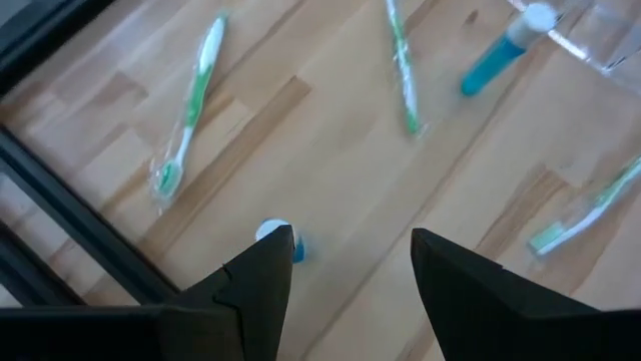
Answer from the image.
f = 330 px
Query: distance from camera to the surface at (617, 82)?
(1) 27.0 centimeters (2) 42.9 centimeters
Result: 1
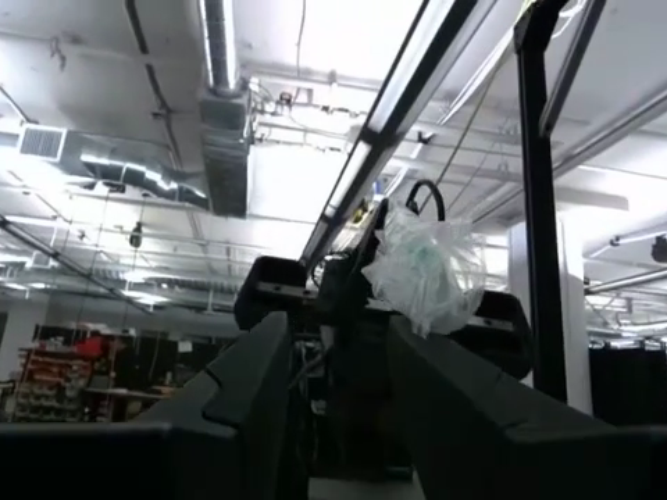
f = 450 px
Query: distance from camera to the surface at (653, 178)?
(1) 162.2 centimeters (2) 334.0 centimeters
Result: 2
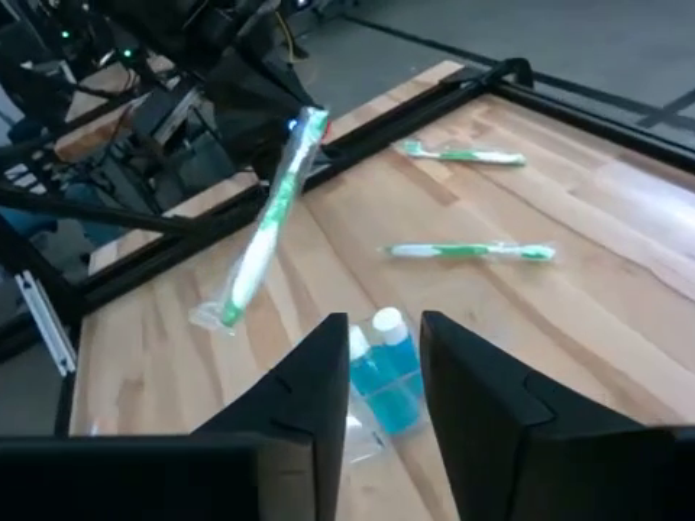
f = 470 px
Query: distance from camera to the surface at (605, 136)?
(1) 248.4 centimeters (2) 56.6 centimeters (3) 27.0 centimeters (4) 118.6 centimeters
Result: 2
